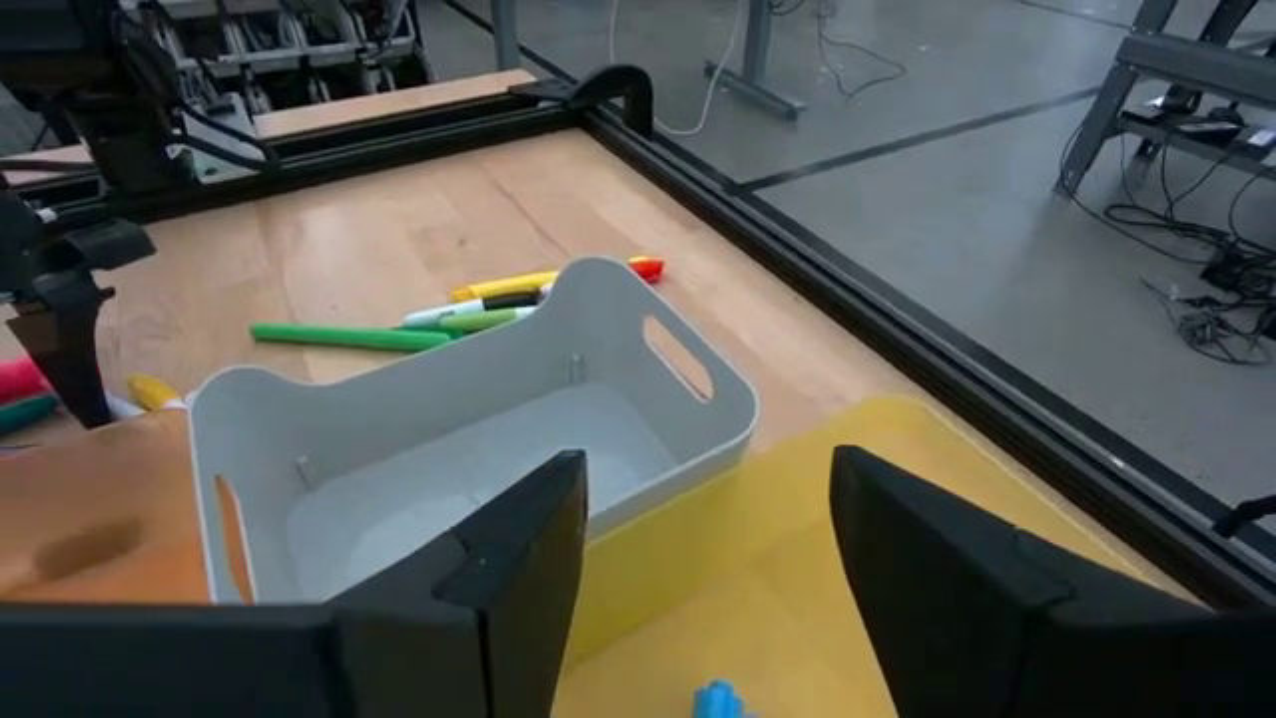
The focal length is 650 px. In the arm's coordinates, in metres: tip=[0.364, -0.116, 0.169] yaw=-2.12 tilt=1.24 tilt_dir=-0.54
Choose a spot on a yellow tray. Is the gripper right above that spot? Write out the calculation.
Yellow tray: pixel (714, 595)
Where the gripper would land: below the image
Gap right in the image ≈ 0.016 m
Gap up in the image ≈ 0.077 m
Image right, in the arm's axes = (cos(yaw), sin(yaw)) = (cos(-2.12), sin(-2.12)) = (-0.522, -0.853)
Image up, in the arm's axes = (-sin(yaw), cos(yaw)) = (0.853, -0.522)
Move = gap right × image right + gap up × image up = 0.016 × (-0.522, -0.853) + 0.077 × (0.853, -0.522) = (0.057, -0.054) m
Goal = tip + move = (0.364, -0.116) + (0.057, -0.054) = (0.421, -0.170) m
Length of the move = √(0.057² + (-0.054)²) = 0.079 m
Lined up (within 0.02 m)? 0.079 ≥ 0.02, so no
